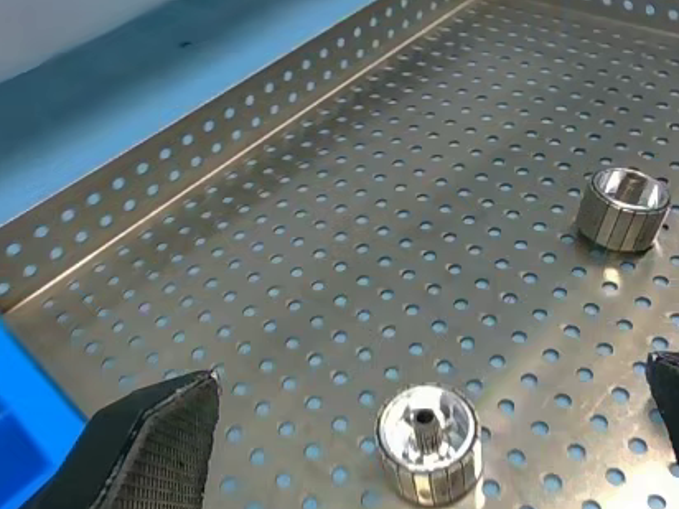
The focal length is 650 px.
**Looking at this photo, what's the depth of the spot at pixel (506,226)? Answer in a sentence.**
It's roughly 298 mm from the lens.

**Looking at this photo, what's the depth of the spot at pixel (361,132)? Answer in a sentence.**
It's roughly 365 mm from the lens.

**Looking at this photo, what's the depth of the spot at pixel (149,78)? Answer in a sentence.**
It's roughly 436 mm from the lens.

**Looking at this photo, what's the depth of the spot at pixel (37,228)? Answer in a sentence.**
It's roughly 309 mm from the lens.

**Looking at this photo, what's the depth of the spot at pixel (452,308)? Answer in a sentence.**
It's roughly 272 mm from the lens.

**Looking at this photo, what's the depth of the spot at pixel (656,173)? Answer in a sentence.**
It's roughly 305 mm from the lens.

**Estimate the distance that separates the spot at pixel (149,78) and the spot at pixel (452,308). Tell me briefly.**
About 276 mm apart.

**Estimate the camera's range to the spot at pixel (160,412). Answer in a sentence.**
It's about 82 mm away.

